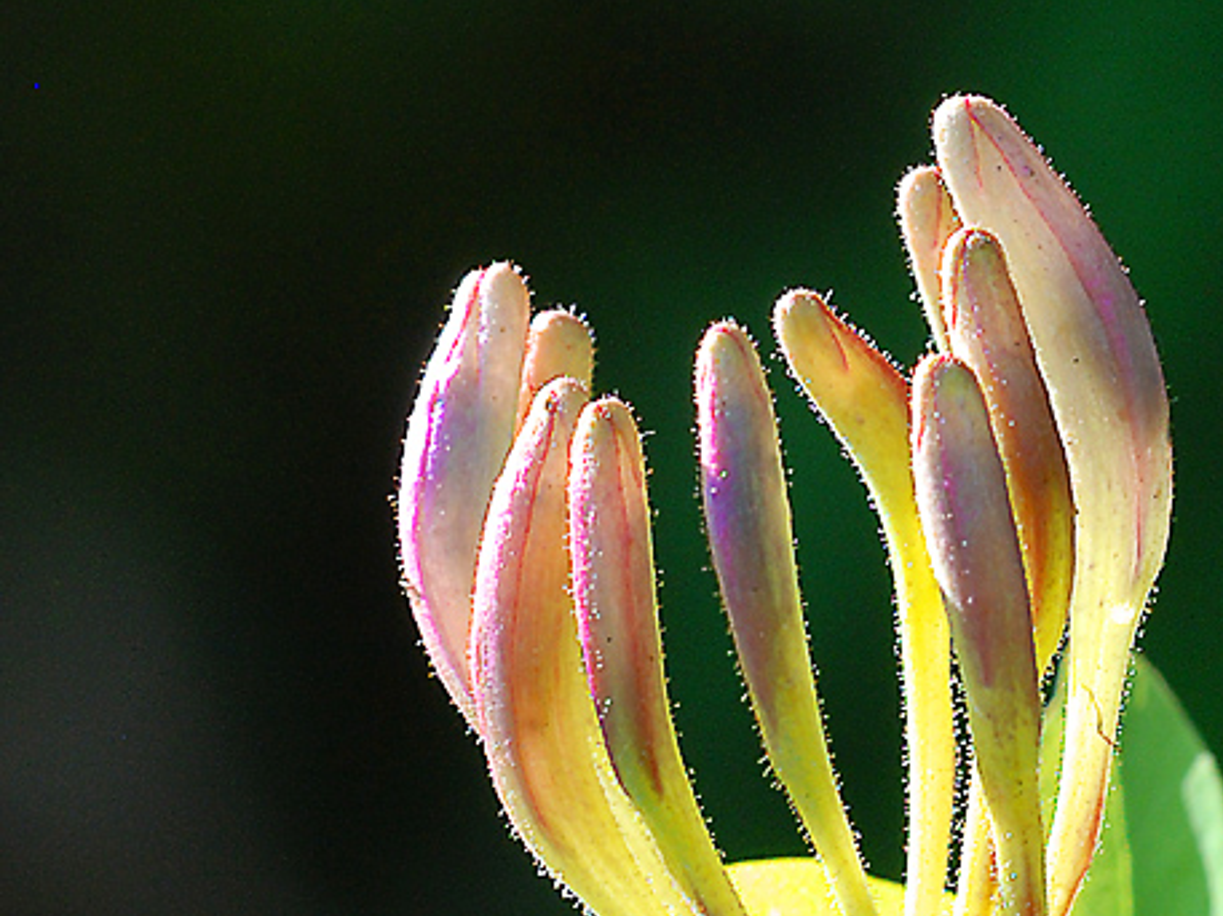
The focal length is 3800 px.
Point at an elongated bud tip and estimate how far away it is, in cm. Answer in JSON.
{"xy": [458, 464], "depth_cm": 13.9}
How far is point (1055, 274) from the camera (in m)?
0.139
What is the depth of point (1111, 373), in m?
0.139
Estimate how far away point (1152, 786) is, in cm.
18.3
